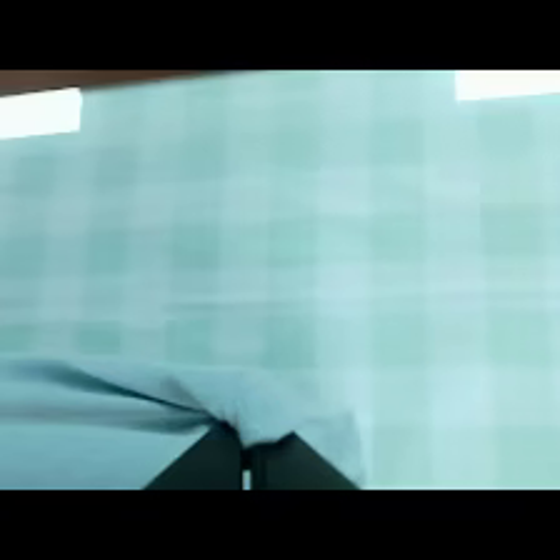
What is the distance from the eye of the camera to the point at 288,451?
0.154 m

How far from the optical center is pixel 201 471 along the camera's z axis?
140 millimetres

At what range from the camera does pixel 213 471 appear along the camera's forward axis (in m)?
0.141

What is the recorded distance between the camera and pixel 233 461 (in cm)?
15.2

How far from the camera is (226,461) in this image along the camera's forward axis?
14.8 cm

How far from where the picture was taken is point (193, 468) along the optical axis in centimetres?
14.2

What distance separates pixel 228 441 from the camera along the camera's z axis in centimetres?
16.2
